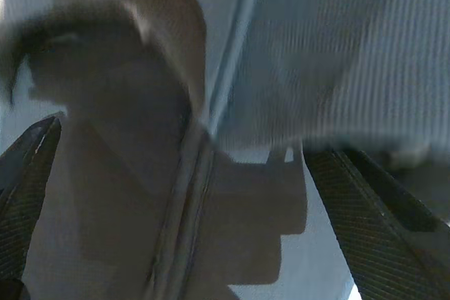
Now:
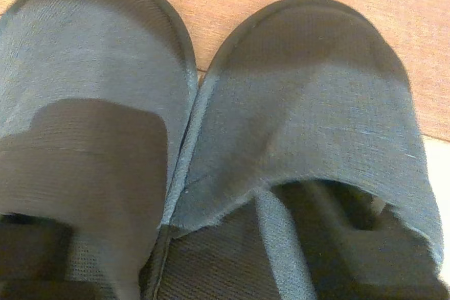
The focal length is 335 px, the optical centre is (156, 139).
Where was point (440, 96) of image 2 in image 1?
out of view
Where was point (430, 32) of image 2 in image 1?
out of view
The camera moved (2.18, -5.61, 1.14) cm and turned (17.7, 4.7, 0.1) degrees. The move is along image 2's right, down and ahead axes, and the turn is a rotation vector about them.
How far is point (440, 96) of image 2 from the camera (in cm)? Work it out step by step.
In image 1: out of view, so can't triangulate
Depth by eye ≈ 21.6 cm
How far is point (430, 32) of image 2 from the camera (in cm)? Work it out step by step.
In image 1: out of view, so can't triangulate
Depth by eye ≈ 22.6 cm
